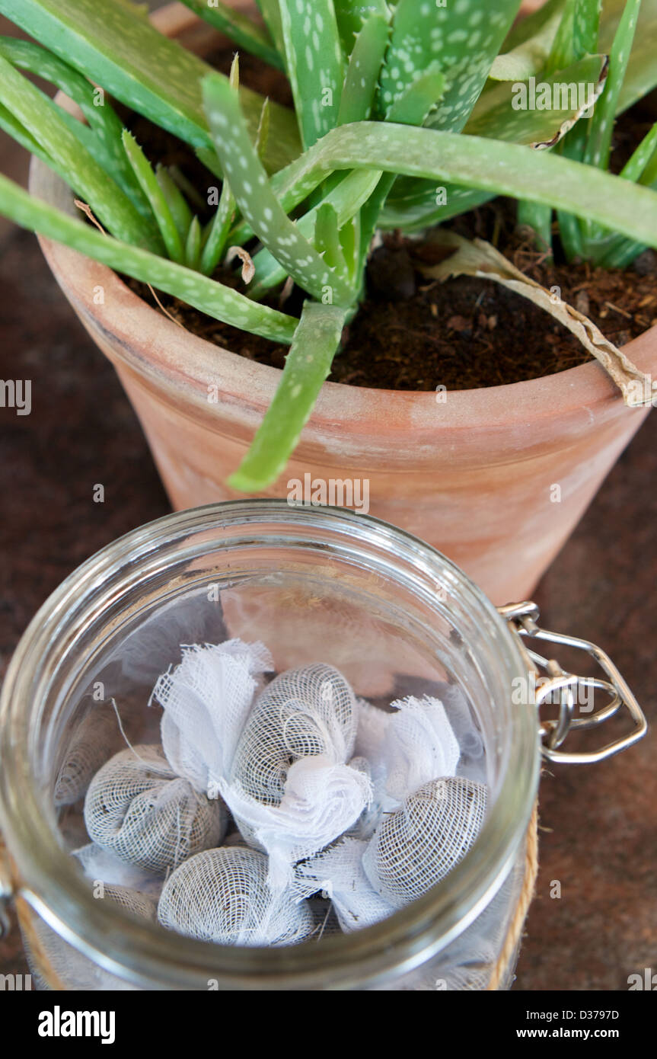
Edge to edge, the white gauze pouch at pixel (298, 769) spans 3 centimetres.
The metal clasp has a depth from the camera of 30 centimetres.
